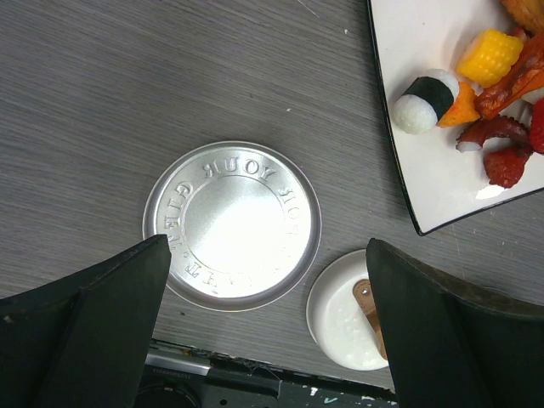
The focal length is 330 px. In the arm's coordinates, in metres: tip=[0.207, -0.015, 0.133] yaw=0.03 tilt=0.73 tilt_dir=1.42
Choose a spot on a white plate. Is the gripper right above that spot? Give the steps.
White plate: pixel (420, 36)
Spot straight below the gripper: (244, 201)
Error right in the picture ≈ 0.131 m
Error up in the picture ≈ 0.127 m
Picture right, in the arm's axes = (cos(yaw), sin(yaw)) = (cos(0.03), sin(0.03)) = (1.000, 0.030)
Picture up, in the arm's axes = (-sin(yaw), cos(yaw)) = (-0.030, 1.000)
Move = error right × picture right + error up × picture up = 0.131 × (1.000, 0.030) + 0.127 × (-0.030, 1.000) = (0.127, 0.131) m
Goal = tip + move = (0.207, -0.015) + (0.127, 0.131) = (0.334, 0.116) m
Distance to move = √(0.127² + 0.131²) = 0.182 m
Lined up (within 0.02 m)? 0.182 ≥ 0.02, so no
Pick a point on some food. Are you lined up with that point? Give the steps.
Food: pixel (494, 51)
Spot straight below the gripper: (244, 201)
Error right in the picture ≈ 0.171 m
Error up in the picture ≈ 0.111 m
Picture right, in the arm's axes = (cos(yaw), sin(yaw)) = (cos(0.03), sin(0.03)) = (1.000, 0.030)
Picture up, in the arm's axes = (-sin(yaw), cos(yaw)) = (-0.030, 1.000)
Move = error right × picture right + error up × picture up = 0.171 × (1.000, 0.030) + 0.111 × (-0.030, 1.000) = (0.168, 0.116) m
Goal = tip + move = (0.207, -0.015) + (0.168, 0.116) = (0.375, 0.101) m
Distance to move = √(0.168² + 0.116²) = 0.204 m
Lined up (within 0.02 m)? 0.204 ≥ 0.02, so no
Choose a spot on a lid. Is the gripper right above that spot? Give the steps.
Lid: pixel (235, 207)
Spot straight below the gripper: (244, 201)
Error right in the picture ≈ -0.008 m
Error up in the picture ≈ -0.005 m
Picture right, in the arm's axes = (cos(yaw), sin(yaw)) = (cos(0.03), sin(0.03)) = (1.000, 0.030)
Picture up, in the arm's axes = (-sin(yaw), cos(yaw)) = (-0.030, 1.000)
Move = error right × picture right + error up × picture up = -0.008 × (1.000, 0.030) + (-0.005) × (-0.030, 1.000) = (-0.008, -0.005) m
Goal = tip + move = (0.207, -0.015) + (-0.008, -0.005) = (0.199, -0.020) m
Distance to move = √((-0.008)² + (-0.005)²) = 0.009 m
Lined up (within 0.02 m)? 0.009 < 0.02, so yes
